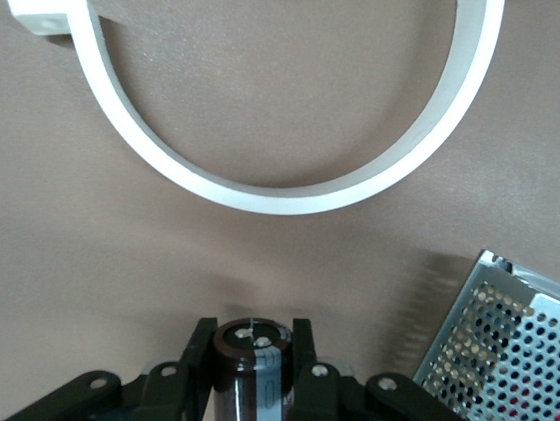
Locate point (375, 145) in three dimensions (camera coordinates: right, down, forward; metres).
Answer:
(0.043, -0.029, 0.176)

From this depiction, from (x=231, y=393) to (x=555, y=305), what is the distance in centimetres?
13.2

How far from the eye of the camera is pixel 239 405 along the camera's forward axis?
131 mm

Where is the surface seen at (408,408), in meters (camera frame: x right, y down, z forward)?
(0.033, 0.051, 0.099)

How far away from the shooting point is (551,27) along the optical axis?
0.173 m

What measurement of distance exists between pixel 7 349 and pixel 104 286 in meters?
0.055

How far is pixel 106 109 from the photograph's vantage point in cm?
13.9

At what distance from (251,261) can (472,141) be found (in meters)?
0.117

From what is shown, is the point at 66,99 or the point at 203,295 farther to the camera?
the point at 203,295

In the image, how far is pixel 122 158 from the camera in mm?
166

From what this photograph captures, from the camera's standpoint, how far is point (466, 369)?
17.1cm

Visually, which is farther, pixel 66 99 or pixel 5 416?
pixel 5 416

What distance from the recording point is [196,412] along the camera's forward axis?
0.126m

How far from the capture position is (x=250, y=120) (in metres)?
0.168

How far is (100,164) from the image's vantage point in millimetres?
165

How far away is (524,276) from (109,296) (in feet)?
0.648

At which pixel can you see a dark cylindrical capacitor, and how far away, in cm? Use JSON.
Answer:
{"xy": [253, 374], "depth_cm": 12.8}

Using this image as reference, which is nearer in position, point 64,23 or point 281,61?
point 64,23
